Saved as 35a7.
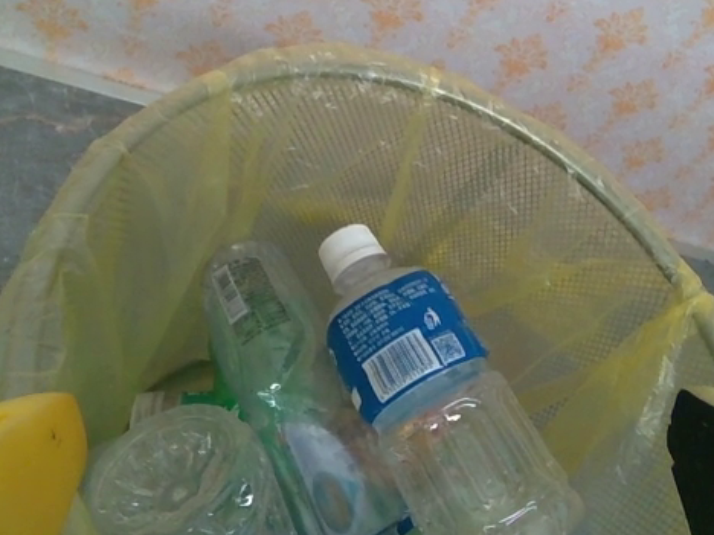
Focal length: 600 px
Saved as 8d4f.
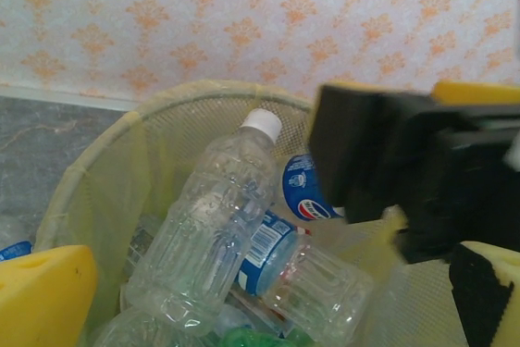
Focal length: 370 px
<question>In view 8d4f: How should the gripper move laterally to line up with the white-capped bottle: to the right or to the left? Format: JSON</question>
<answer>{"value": "left"}</answer>
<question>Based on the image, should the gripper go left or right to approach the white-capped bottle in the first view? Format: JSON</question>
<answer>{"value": "right"}</answer>
